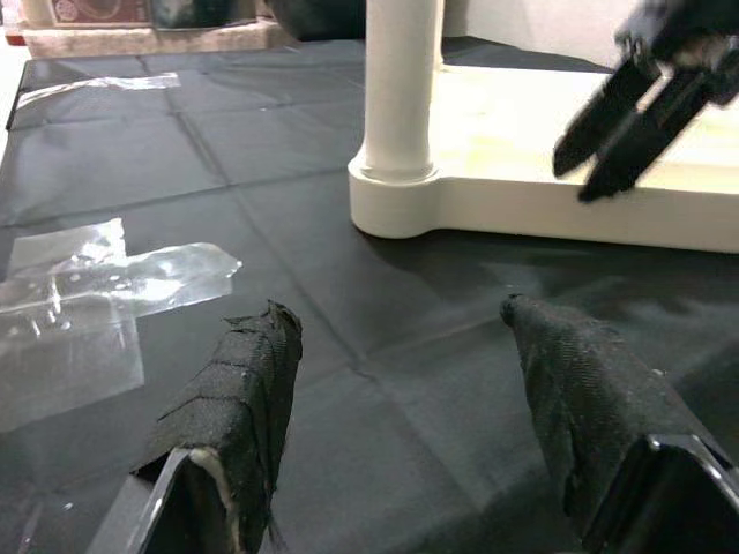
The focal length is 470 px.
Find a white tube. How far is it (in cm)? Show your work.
Location: (404, 37)
Edge pixels: (366, 89), (431, 91)
Apparent size = sqrt((431 - 366)^2 + (91 - 89)^2) = 65 px
Physical size: about 3.5 cm
Depth = focal length * physical size / apparent size = 470 * 3.5 / 65 = 25.3 cm
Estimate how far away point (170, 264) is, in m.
0.25
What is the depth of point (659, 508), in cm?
6.1
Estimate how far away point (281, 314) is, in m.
0.09
